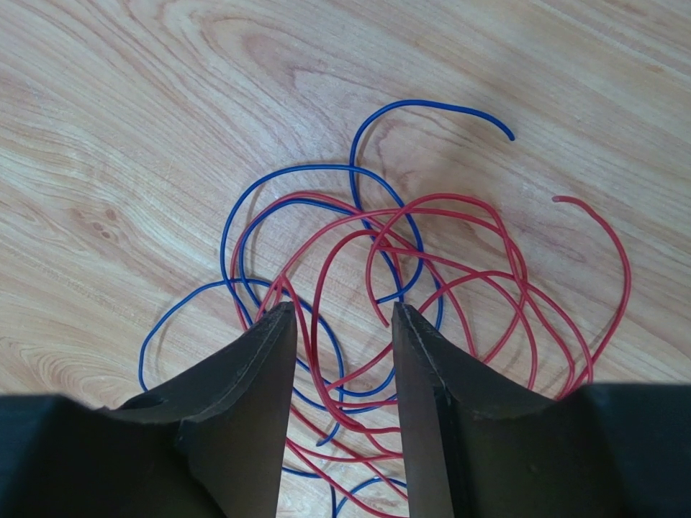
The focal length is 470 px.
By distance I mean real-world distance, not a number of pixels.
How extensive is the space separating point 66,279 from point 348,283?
147 mm

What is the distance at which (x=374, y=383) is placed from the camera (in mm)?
213

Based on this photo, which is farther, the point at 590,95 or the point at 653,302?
the point at 653,302

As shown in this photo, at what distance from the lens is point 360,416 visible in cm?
22.3

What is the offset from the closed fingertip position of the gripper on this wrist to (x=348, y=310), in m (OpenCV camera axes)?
(0.003, 0.006, 0.053)

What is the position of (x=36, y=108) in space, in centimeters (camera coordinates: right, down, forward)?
(-13.5, -6.6, 20.0)

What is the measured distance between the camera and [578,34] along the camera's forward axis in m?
0.146

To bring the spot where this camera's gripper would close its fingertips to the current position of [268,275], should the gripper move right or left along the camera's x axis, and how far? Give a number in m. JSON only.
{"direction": "left", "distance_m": 0.033}

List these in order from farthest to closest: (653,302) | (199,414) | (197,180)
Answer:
(197,180), (653,302), (199,414)

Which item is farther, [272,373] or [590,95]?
[590,95]

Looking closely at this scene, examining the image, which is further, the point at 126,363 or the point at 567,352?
the point at 126,363

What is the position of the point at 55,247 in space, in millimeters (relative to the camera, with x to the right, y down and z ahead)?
(-143, -6, 227)

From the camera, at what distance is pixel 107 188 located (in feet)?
0.680

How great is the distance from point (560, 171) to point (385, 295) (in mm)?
82

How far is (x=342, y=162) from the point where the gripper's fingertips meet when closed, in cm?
6.1

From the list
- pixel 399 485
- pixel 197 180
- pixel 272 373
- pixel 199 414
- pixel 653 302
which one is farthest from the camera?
pixel 399 485

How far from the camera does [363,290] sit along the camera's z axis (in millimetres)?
197

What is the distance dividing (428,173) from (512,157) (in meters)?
0.030

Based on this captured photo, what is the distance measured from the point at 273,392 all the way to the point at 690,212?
15.2cm

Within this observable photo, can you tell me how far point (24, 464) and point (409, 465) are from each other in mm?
90

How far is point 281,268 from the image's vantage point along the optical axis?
20.2 cm

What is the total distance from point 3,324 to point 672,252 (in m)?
0.323

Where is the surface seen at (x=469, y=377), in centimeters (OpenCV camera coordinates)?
(2.2, 2.1, 8.4)

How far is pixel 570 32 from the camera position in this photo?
0.480 feet

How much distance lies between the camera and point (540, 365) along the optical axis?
191 mm

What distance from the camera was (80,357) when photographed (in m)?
0.251

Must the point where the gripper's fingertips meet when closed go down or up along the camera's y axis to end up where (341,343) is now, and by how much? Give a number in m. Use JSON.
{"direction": "down", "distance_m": 0.022}
